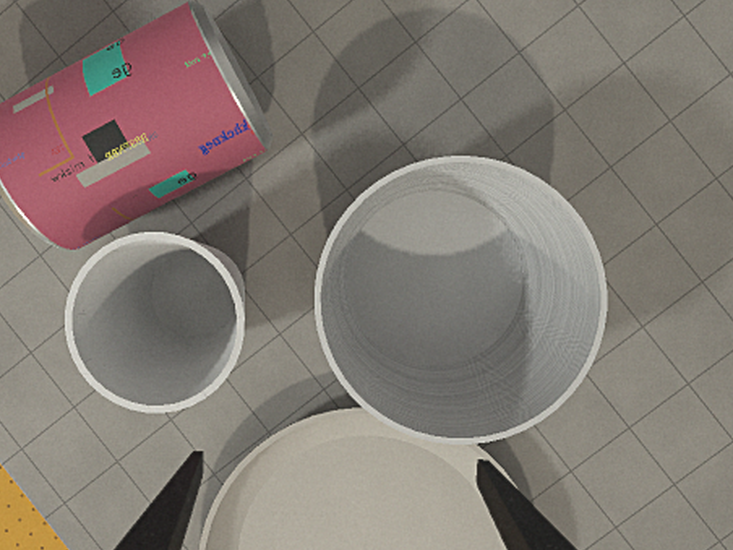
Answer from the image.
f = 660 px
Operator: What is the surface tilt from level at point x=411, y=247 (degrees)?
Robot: 0°
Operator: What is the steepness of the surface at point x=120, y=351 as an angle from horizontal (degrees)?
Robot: 82°
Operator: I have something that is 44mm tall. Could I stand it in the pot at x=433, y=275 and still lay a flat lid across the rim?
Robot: yes
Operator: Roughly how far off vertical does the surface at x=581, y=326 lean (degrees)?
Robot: 5°
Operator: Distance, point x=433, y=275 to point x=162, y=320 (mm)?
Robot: 140mm
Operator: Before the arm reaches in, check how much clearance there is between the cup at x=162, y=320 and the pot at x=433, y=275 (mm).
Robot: 28mm
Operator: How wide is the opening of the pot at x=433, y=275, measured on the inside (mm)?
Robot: 110mm
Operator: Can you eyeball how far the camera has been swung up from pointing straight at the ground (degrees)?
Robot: 7°
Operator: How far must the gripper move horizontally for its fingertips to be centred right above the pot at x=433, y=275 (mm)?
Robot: 52mm
